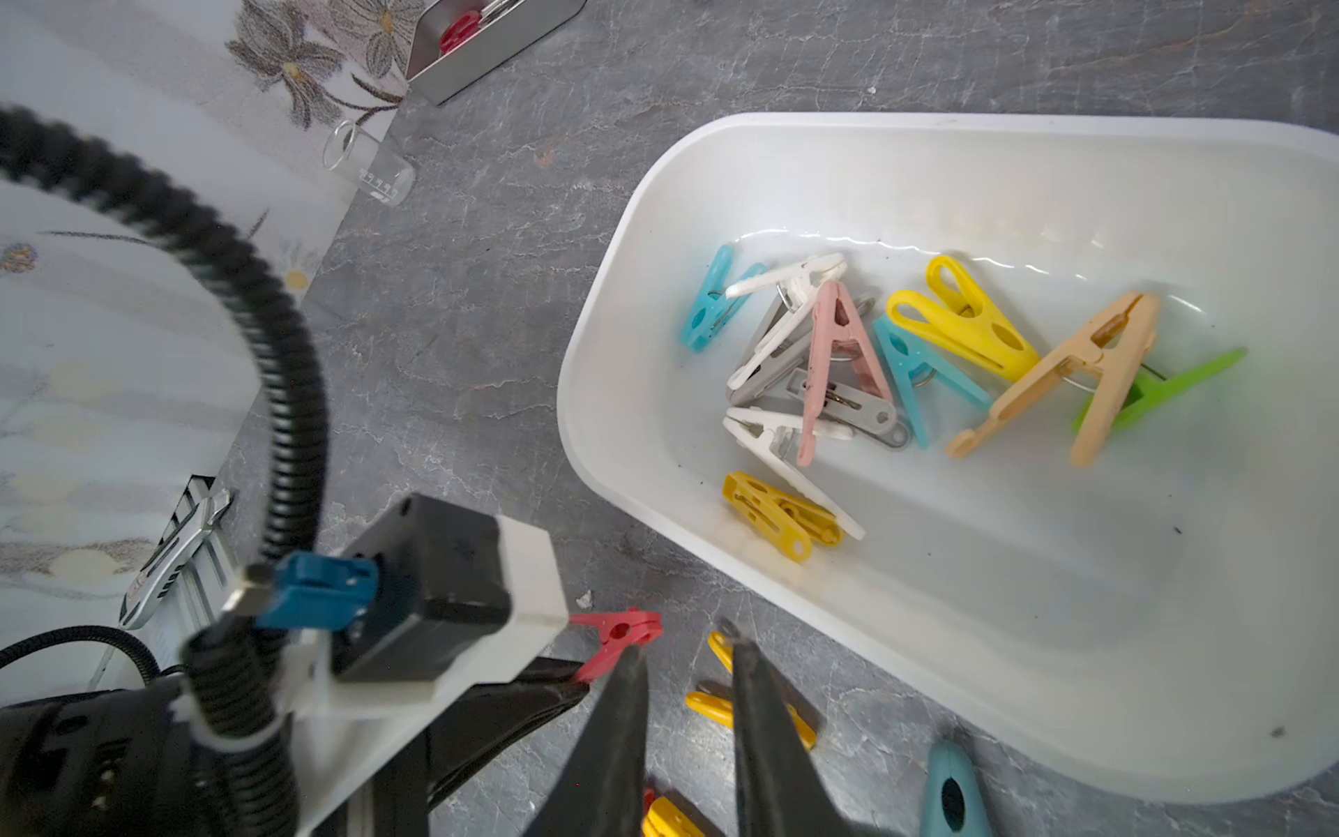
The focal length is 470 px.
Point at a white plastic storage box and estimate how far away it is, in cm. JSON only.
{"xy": [1109, 608], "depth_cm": 15.9}
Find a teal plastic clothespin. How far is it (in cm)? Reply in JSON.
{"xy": [913, 361], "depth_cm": 19.5}
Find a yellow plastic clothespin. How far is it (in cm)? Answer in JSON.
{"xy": [964, 326], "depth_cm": 18.2}
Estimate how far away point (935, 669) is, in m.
0.133
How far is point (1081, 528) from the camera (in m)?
0.168
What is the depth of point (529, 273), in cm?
35.1
